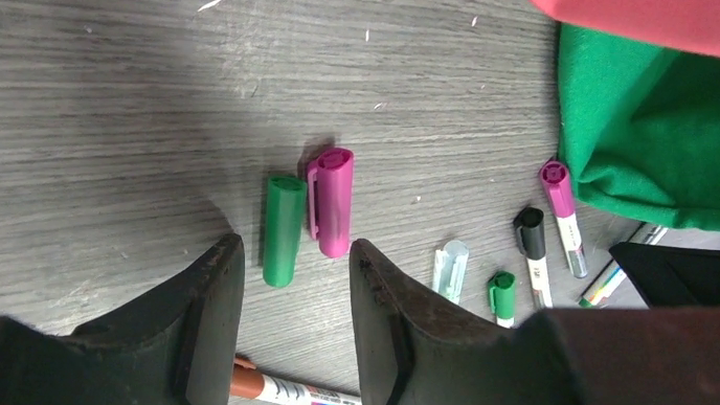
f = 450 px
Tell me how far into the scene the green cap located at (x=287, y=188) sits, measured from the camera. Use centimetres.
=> around 13.5 centimetres
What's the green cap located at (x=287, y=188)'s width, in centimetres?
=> around 1.1 centimetres
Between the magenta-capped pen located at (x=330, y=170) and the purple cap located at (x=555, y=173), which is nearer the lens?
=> the magenta-capped pen
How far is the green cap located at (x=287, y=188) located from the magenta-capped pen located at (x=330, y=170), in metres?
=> around 0.015 metres
